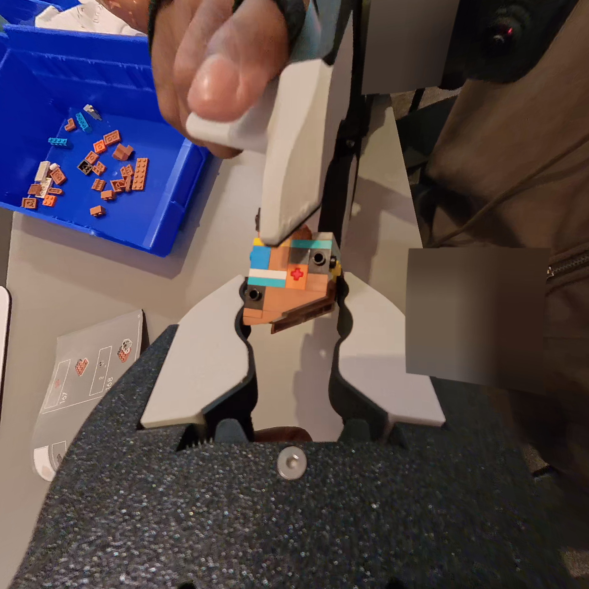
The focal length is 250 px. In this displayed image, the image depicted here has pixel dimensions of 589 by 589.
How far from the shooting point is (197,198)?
331 millimetres

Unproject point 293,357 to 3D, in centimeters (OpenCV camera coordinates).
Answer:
(-0.2, 7.0, 27.7)

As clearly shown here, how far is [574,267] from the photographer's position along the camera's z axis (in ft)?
0.60

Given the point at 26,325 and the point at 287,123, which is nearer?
the point at 287,123

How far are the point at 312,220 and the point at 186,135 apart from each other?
0.15 meters

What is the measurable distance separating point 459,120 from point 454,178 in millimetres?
55

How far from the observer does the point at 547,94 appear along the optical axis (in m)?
0.18

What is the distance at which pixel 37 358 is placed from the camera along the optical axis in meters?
0.33

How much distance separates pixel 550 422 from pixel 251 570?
34.4cm

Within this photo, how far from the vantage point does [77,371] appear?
29.7cm

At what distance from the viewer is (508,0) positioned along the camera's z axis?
104 millimetres

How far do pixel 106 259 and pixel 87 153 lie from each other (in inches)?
6.88

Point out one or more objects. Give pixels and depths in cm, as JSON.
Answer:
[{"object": "grey table", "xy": [95, 286], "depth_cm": 33.1}, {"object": "half-built lego model", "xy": [286, 280], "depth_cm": 9.5}, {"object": "blue bin", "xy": [165, 204], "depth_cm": 27.5}]

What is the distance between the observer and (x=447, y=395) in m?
0.07

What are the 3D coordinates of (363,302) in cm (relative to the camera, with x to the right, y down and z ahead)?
(2.9, 0.3, 10.3)

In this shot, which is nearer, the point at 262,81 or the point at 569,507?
the point at 262,81

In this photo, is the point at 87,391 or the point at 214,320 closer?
the point at 214,320

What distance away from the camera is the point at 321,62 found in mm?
74
